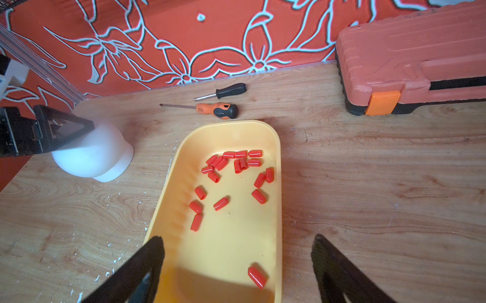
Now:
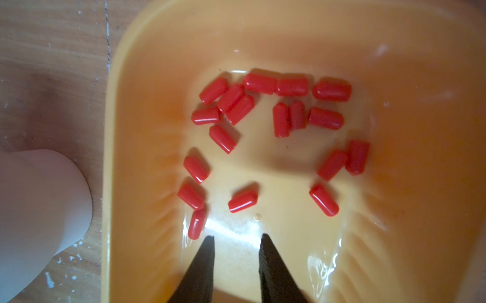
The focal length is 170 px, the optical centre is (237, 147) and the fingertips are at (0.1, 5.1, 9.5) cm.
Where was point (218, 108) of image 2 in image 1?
[213, 165]
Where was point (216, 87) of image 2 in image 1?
[212, 158]
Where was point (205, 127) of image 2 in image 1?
[206, 173]
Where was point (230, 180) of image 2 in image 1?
[215, 197]
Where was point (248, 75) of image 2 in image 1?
[224, 153]
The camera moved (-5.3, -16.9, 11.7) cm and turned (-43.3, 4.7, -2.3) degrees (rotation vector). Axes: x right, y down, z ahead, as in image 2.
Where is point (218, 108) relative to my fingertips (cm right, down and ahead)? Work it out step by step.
Same point in image 1: (213, 165)
Lens distortion: small, but non-square pixels can throw off triangulation
Estimated depth ≈ 13.1 cm
Right of the camera ≈ -1.5 cm
Down from the camera ≈ -2.8 cm
Offset = (right, down, depth) − fingertips = (-1.5, -2.8, 13.1) − (0.1, 5.1, 9.5) = (-1.6, -7.9, 3.6) cm
Between the fingers? no
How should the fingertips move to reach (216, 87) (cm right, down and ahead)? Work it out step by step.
Same point in image 1: (212, 158)
Lens distortion: small, but non-square pixels can throw off triangulation
Estimated depth ≈ 12.8 cm
Right of the camera ≈ -1.6 cm
Down from the camera ≈ -4.3 cm
Offset = (right, down, depth) − fingertips = (-1.6, -4.3, 12.8) − (0.1, 5.1, 9.5) = (-1.7, -9.4, 3.3) cm
Between the fingers? no
